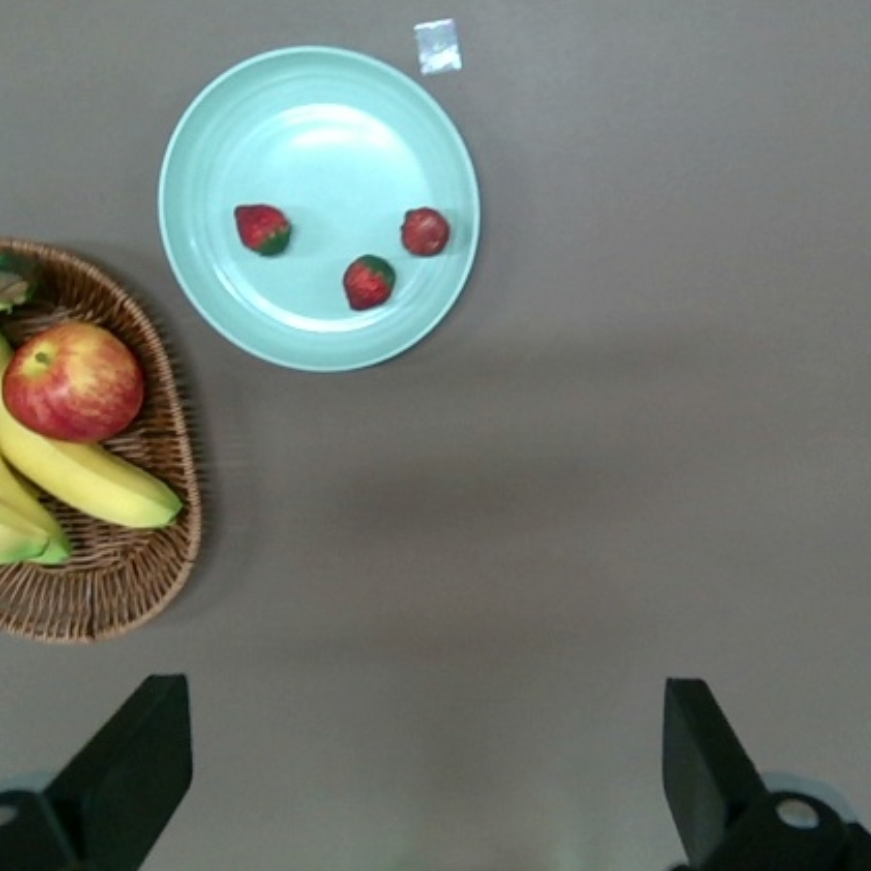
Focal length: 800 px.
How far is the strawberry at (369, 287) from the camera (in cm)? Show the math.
Real size ≈ 3.2 cm
Opposite edges: (369, 255), (369, 307)
Apparent size = 307 − 255 = 52 px
Depth = focal length × real size ÷ apparent size = 800 × 3.2 ÷ 52 = 49.2 cm
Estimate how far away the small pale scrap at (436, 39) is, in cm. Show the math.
Real size ≈ 3.1 cm
Opposite edges: (434, 20), (441, 72)
Apparent size = √((441 − 434)² + (72 − 20)²) = 52 px
Depth = focal length × real size ÷ apparent size = 800 × 3.1 ÷ 52 = 47.7 cm
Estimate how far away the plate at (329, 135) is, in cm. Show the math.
Real size ≈ 19.7 cm
Opposite edges: (319, 48), (319, 369)
Apparent size = 369 − 48 = 321 px
Depth = focal length × real size ÷ apparent size = 800 × 19.7 ÷ 321 = 49.1 cm
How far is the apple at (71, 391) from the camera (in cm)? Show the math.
Real size ≈ 7.3 cm
Opposite edges: (60, 439), (89, 323)
Apparent size = √((89 − 60)² + (439 − 323)²) = 120 px
Depth = focal length × real size ÷ apparent size = 800 × 7.3 ÷ 120 = 48.7 cm
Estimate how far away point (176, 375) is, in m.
0.547
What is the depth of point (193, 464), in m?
0.531
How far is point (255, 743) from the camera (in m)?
0.619
